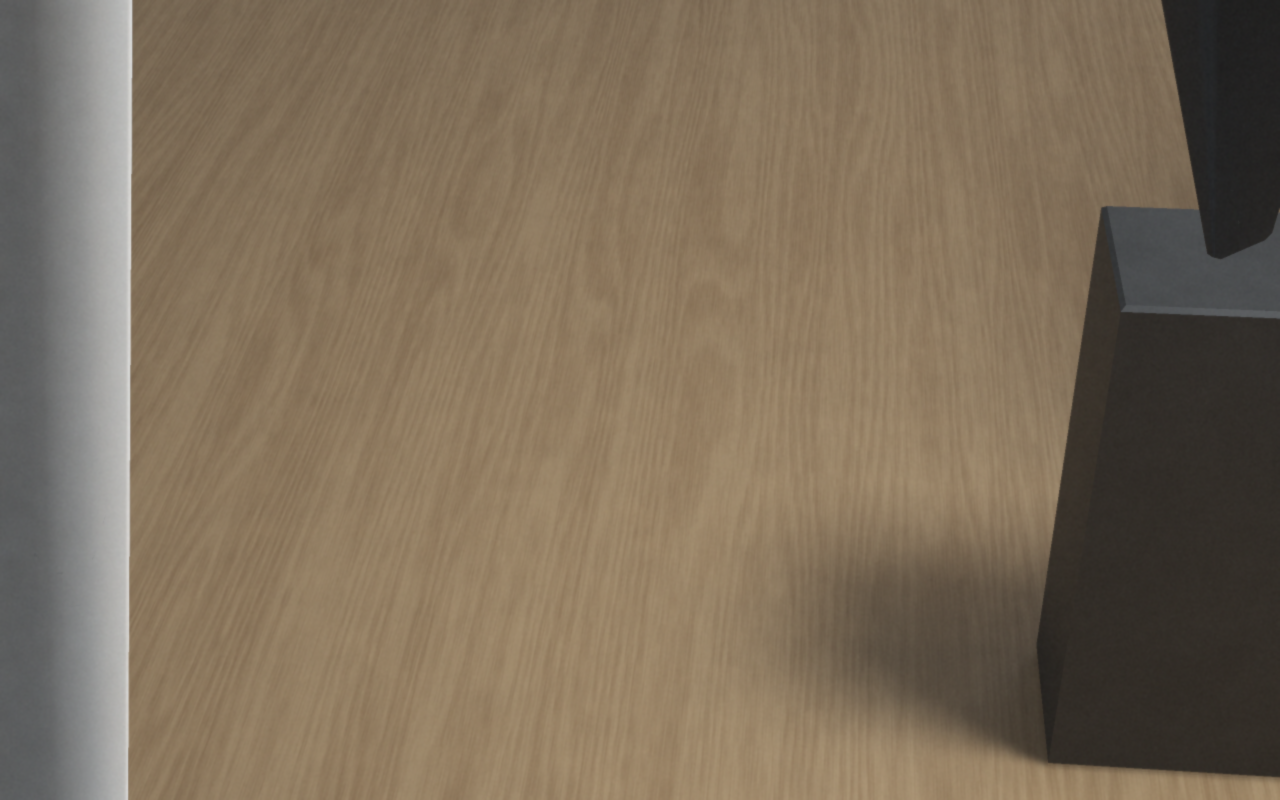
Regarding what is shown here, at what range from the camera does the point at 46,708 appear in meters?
0.315

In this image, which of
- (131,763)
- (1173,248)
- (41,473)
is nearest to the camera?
(41,473)

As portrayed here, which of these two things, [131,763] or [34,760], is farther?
[131,763]

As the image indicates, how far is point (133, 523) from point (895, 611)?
0.848m

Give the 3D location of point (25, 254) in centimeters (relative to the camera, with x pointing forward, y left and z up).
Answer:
(26.7, 8.5, 2.0)

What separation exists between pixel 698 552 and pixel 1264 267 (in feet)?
2.428

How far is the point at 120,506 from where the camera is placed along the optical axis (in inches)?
12.25

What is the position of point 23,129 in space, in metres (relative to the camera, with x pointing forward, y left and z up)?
(0.256, 0.082, 0.036)

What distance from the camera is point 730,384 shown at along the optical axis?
2.343 meters

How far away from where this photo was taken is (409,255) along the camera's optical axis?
8.508 feet

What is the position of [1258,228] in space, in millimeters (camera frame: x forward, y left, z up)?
(400, -129, 36)

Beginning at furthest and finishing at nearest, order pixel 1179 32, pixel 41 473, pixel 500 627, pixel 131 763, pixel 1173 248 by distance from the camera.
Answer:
pixel 500 627 > pixel 131 763 > pixel 1173 248 > pixel 1179 32 > pixel 41 473

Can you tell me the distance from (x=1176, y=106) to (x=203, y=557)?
1.644m

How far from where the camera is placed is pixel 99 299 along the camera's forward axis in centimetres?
28.3

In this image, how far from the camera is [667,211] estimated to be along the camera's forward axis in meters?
2.678

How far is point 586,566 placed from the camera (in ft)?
6.807

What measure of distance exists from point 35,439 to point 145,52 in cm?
296.4

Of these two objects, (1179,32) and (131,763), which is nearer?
(1179,32)

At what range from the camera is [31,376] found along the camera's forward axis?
278 millimetres

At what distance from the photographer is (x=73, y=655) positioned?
314mm

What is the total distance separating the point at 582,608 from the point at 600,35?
1380mm

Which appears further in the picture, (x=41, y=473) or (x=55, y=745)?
(x=55, y=745)

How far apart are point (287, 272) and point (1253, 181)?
7.400 ft
